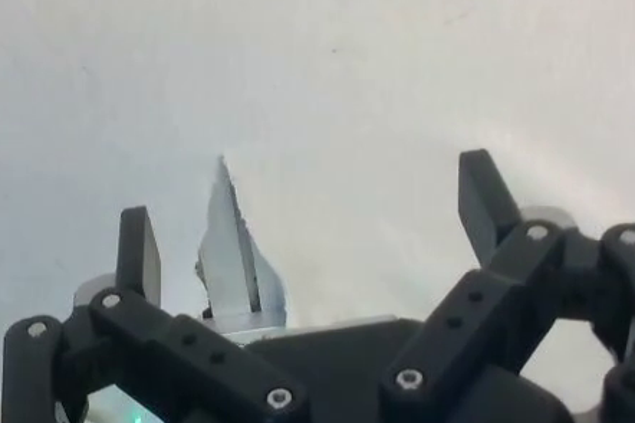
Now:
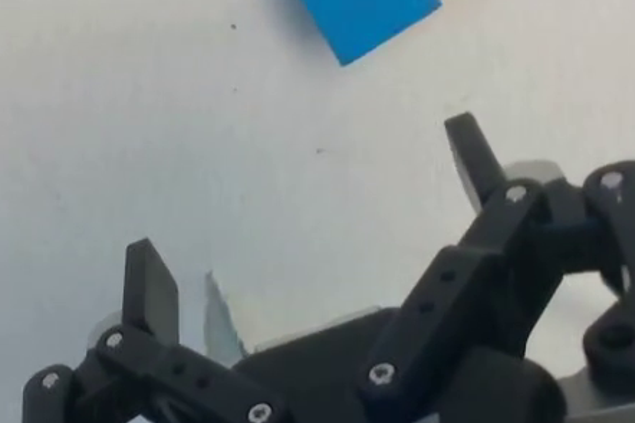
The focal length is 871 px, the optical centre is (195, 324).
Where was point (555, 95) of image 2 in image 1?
[540, 18]
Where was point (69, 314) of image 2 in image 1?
[87, 187]
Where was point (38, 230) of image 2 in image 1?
[70, 106]
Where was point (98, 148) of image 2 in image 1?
[138, 33]
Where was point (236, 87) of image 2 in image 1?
out of view
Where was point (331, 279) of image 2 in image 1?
[326, 169]
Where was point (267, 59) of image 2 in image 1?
out of view
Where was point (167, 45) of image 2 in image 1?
out of view
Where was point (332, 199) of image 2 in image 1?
[339, 96]
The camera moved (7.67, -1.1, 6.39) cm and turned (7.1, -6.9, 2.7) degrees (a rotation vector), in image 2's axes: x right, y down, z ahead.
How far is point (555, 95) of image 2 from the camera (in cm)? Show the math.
Same point in image 1: (540, 18)
Lens distortion: small
Without the rotation = (540, 18) rotated by (-7.1, 6.9, -2.7) degrees = (639, 103)
Disparity in x = 639 - 555 = 84 px
Pixels from centre = 639 - 195 = 444 px
Depth = (focal length × move right - pixels from centre × move ahead) / disparity = (871 × 7.67 - 444 × 6.39) / 84 = (6680.57 - 2837.16) / 84 = 3843.41 / 84 = 45.8 cm
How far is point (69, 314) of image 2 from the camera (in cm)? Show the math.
Same point in image 1: (87, 187)
Lens distortion: small
Without the rotation = (87, 187) rotated by (-7.1, 6.9, -2.7) degrees = (189, 299)
Disparity in x = 189 - 69 = 120 px
Pixels from centre = 189 - 195 = -6 px
Depth = (focal length × move right - pixels from centre × move ahead) / disparity = (871 × 7.67 - (-6) × 6.39) / 120 = (6680.57 - (-38.34)) / 120 = 6718.91 / 120 = 56.0 cm
